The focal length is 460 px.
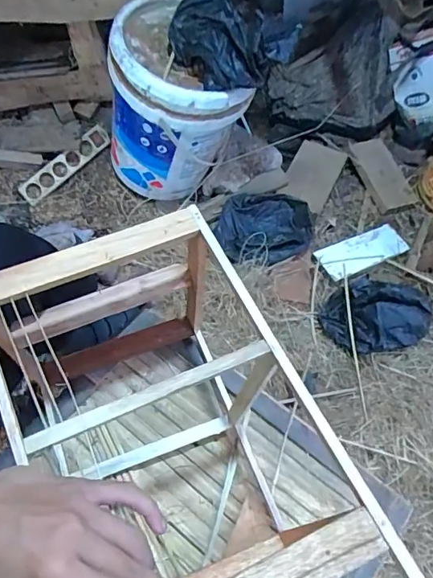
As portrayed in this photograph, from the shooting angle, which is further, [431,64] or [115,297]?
[431,64]

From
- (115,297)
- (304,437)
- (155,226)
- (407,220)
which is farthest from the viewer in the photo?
(407,220)

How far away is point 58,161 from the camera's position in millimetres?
1152

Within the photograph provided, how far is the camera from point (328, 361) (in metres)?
1.029

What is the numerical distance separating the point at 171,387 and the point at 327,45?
1301mm

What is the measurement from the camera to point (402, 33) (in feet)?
4.388

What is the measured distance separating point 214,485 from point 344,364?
22.85 inches

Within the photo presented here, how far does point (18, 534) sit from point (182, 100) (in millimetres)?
810

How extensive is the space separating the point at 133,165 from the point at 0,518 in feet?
3.100

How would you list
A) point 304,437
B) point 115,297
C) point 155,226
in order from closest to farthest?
point 155,226 < point 115,297 < point 304,437

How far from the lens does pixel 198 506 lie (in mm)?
508

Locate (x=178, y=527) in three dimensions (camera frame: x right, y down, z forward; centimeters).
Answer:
(-4.3, 26.9, 49.4)

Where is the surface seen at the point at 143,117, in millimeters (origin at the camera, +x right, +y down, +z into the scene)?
(-149, -340, 941)

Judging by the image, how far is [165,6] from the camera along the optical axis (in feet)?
3.175

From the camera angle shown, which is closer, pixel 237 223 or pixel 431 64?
pixel 237 223

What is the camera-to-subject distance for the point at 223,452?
1.783 ft

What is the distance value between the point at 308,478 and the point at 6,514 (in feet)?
1.253

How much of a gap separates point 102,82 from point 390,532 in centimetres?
115.6

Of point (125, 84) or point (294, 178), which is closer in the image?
point (125, 84)

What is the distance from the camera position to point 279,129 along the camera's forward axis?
135.8 cm

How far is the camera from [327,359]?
1030mm

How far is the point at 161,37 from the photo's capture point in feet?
3.027

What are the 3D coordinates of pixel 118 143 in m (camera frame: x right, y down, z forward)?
(-0.236, -0.343, 1.108)
